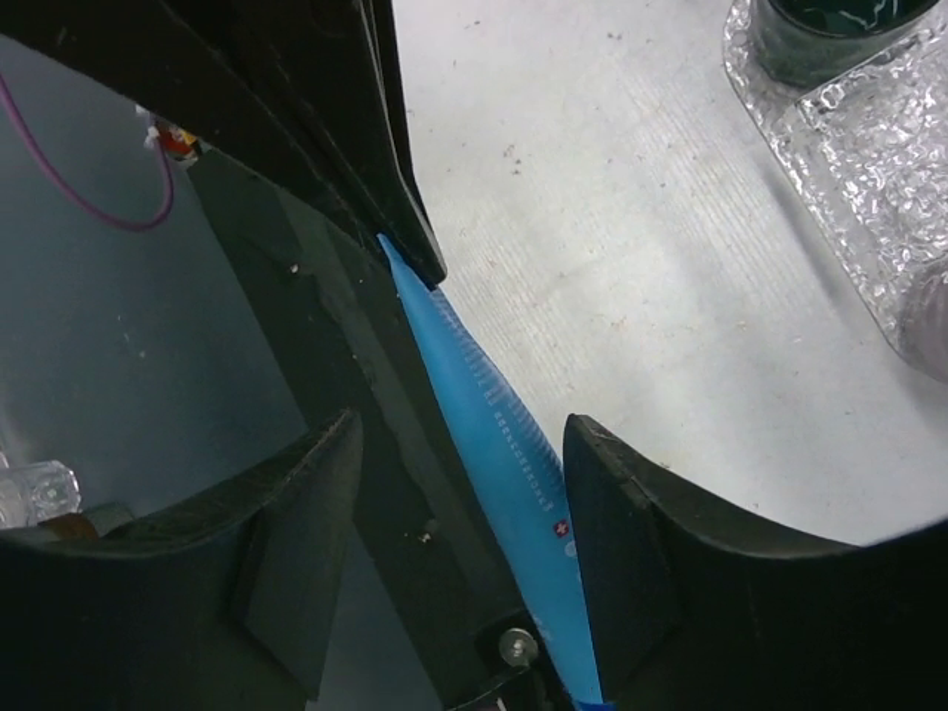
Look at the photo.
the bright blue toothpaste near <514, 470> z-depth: 5.3 in
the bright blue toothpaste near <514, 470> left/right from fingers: Right 0.5 in
